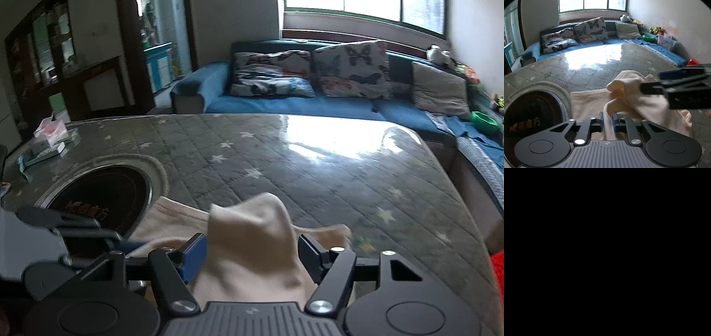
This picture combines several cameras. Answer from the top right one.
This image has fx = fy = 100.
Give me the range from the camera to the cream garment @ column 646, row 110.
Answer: Approx. 16.1 centimetres.
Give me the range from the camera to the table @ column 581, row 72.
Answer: Approx. 29.4 centimetres.
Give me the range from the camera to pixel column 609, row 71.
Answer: Approx. 30.4 centimetres.
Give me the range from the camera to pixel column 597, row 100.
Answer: Approx. 21.1 centimetres.
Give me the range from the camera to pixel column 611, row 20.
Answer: Approx. 182.6 centimetres.
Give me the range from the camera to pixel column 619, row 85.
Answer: Approx. 20.1 centimetres.
